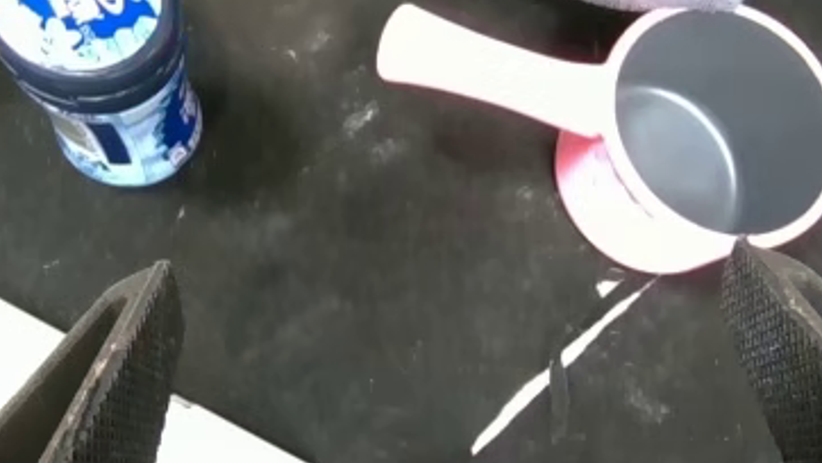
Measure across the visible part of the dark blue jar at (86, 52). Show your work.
Physical span ≈ 4.5 cm
Edges: (17, 81), (183, 14)
Apparent span = √((183 − 17)² + (81 − 14)²) = 179 px
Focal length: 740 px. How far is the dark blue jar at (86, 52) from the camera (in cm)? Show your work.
Depth = focal length × physical span ÷ apparent span = 740 × 4.5 ÷ 179 = 18.6 cm
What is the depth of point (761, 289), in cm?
10.8
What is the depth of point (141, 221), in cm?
25.4
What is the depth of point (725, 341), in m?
0.28
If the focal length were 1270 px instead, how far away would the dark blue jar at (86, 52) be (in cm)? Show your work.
Depth = focal length × physical span ÷ apparent span = 1270 × 4.5 ÷ 179 = 31.9 cm
